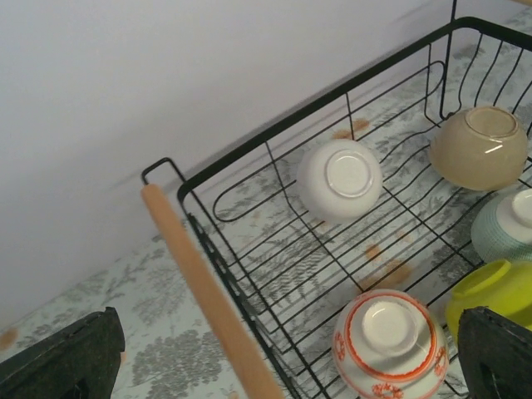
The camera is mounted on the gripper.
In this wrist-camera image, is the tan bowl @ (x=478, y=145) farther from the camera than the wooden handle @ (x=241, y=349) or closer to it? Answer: farther
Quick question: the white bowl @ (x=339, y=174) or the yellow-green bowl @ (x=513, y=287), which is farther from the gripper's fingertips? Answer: the white bowl
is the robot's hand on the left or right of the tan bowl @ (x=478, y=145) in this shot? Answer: left
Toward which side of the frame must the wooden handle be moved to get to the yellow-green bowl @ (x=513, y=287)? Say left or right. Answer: right
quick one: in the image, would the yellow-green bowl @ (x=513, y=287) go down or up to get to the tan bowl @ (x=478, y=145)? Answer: up
